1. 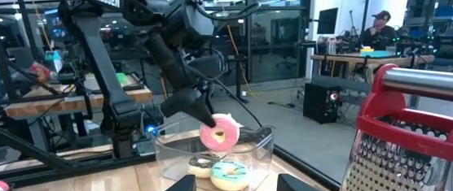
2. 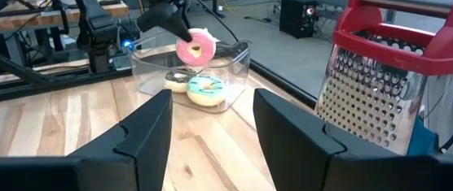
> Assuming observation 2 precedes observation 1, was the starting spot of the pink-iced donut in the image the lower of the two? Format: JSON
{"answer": "no"}
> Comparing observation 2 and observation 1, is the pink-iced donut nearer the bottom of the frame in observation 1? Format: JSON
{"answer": "yes"}
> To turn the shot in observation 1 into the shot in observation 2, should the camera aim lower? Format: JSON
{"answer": "yes"}
